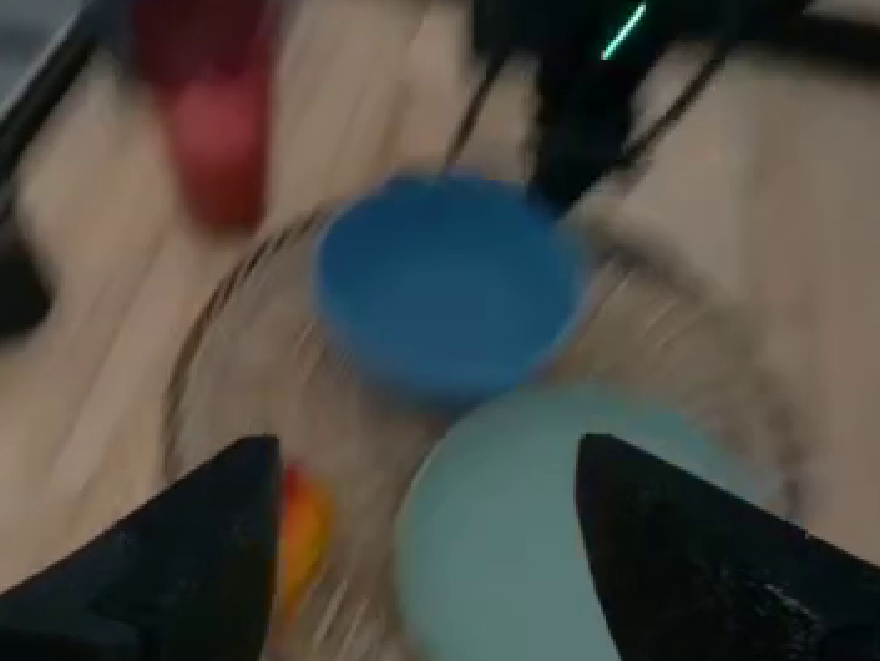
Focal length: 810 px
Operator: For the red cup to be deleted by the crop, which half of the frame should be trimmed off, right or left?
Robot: left
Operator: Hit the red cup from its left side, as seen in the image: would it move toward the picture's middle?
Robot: yes
